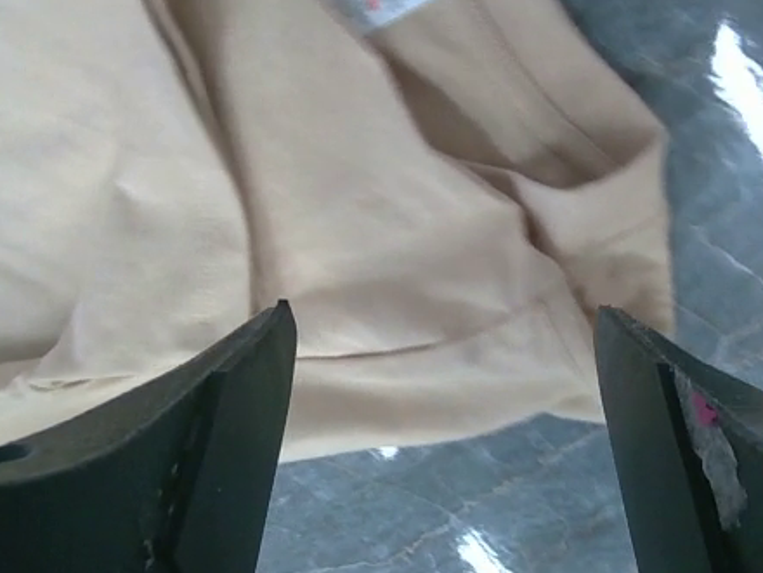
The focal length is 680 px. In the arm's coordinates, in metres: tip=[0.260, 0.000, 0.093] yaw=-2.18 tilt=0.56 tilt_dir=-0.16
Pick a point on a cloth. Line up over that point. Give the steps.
Cloth: at (156, 146)
Where the gripper would land: (508, 206)
Gap right in the picture ≈ -0.129 m
Gap up in the picture ≈ 0.012 m
Picture right, in the arm's axes = (cos(yaw), sin(yaw)) = (cos(-2.18), sin(-2.18)) = (-0.572, -0.820)
Picture up, in the arm's axes = (-sin(yaw), cos(yaw)) = (0.820, -0.572)
Move = gap right × picture right + gap up × picture up = -0.129 × (-0.572, -0.820) + 0.012 × (0.820, -0.572) = (0.084, 0.099) m
New position = tip + move = (0.260, 0.000) + (0.084, 0.099) = (0.344, 0.099) m
Length of the move = √(0.084² + 0.099²) = 0.130 m
Lined up to begin with (within 0.02 m)? 0.130 ≥ 0.02, so no
